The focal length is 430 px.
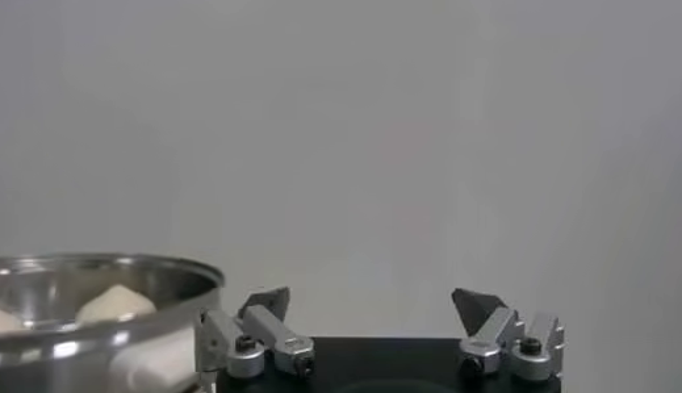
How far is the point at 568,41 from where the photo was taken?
0.498 m

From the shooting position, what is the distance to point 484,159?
1.737 ft

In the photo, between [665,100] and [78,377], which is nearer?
[78,377]

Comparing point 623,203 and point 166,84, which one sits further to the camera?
point 166,84

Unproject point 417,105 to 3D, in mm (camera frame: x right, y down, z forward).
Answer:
(99, -118, 556)

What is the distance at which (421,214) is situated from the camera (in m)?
0.556

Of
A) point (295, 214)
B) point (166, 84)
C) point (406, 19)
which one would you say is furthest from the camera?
point (166, 84)

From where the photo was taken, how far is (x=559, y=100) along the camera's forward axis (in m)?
0.501

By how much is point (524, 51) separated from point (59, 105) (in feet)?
2.467

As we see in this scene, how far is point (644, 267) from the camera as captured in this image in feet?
1.564

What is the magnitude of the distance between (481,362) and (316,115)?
1.619 ft

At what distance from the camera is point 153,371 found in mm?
278

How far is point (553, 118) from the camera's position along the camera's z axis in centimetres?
50.2

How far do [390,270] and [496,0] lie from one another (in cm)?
36.4

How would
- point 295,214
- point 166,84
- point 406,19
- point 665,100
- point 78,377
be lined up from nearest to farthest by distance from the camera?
point 78,377 → point 665,100 → point 406,19 → point 295,214 → point 166,84

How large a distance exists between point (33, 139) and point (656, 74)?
0.953 m

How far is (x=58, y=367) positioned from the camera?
0.801ft

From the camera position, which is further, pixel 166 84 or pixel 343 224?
pixel 166 84

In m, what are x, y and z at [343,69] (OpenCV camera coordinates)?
(0.004, -0.174, 0.588)

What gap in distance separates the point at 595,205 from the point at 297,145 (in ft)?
1.271

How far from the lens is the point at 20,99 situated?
0.785 metres

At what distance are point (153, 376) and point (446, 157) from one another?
0.404m

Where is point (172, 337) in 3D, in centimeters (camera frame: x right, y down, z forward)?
(-11.5, 9.6, 29.6)
